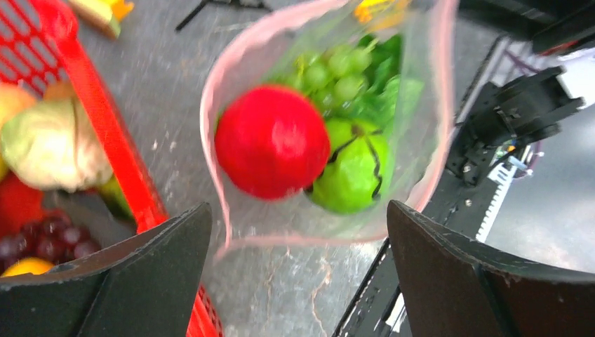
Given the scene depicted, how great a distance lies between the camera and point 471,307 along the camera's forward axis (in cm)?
7.5

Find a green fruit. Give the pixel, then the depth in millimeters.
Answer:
[351,168], 216 millimeters

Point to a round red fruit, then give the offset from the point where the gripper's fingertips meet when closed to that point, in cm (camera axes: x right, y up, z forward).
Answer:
(272,140), offset (-1.5, 3.5, 2.4)

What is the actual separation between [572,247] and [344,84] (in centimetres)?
52.3

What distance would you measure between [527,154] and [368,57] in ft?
1.488

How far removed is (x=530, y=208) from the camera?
0.498 metres

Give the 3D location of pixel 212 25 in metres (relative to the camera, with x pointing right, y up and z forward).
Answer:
(-0.145, 0.233, 0.489)

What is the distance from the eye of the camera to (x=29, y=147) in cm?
26.9

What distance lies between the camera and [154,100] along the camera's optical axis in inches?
17.41

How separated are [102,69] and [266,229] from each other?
0.337m

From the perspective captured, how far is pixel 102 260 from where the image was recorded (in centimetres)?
8.0

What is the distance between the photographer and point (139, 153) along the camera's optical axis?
1.377 feet

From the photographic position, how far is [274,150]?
0.572 ft

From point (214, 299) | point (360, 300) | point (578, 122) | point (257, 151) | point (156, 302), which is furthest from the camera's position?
point (578, 122)

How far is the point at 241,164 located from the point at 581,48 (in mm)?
208

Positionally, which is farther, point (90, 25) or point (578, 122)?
point (578, 122)

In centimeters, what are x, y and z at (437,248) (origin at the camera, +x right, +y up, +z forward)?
(4.1, -2.4, 9.3)

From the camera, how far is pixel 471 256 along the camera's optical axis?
8.0cm

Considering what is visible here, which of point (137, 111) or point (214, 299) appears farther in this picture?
point (137, 111)
